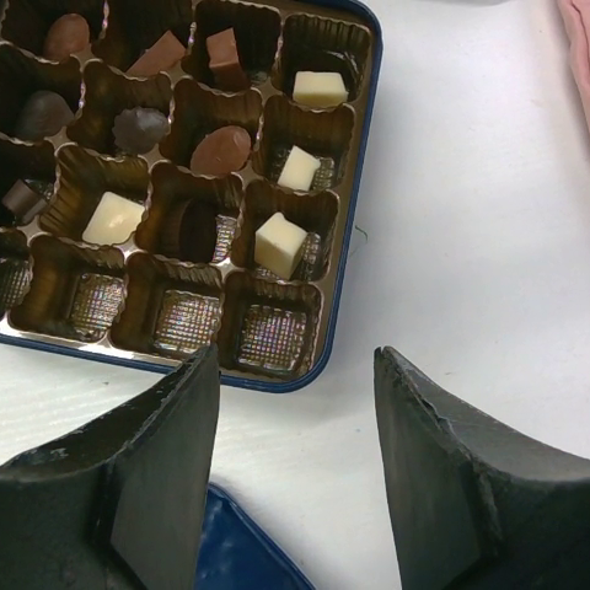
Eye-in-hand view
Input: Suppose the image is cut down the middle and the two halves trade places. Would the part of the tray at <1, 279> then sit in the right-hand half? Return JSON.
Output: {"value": "yes"}
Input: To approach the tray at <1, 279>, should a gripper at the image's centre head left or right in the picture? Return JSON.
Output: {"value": "left"}
